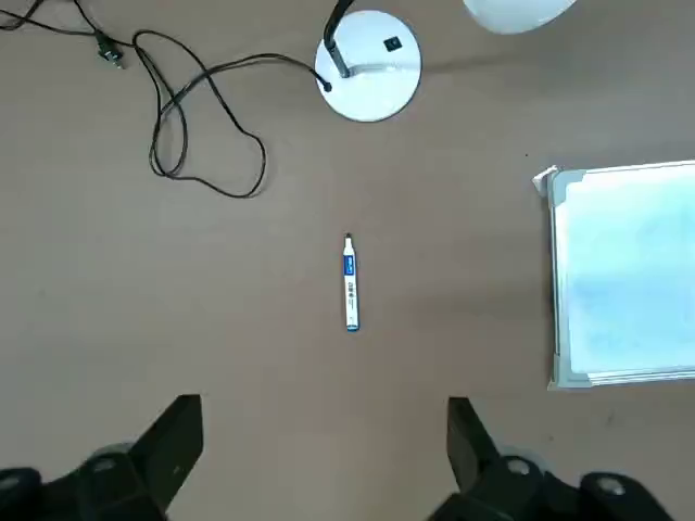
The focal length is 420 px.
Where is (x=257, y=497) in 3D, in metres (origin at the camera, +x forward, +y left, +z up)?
(0.631, 0.138, -0.349)

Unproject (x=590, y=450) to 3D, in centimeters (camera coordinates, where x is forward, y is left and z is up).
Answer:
(59.8, -34.5, -26.5)

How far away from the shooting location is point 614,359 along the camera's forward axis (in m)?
0.573

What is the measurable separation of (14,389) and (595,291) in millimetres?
861

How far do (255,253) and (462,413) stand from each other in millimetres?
505

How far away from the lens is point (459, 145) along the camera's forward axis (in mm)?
565

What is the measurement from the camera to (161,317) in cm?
61.4

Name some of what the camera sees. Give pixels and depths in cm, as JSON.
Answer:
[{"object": "marker", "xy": [351, 286], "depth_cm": 58.6}]

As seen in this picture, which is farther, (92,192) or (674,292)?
(92,192)

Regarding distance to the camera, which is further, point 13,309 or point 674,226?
point 13,309

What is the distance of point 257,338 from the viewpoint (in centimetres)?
60.8

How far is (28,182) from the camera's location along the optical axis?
604 millimetres

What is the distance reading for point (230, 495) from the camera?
633mm

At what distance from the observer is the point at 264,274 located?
59.9 centimetres

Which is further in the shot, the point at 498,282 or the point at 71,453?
the point at 71,453

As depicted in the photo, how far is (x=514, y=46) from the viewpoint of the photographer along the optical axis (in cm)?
54.9

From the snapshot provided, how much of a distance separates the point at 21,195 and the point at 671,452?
3.290ft

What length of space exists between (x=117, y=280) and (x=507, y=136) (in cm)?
58.6
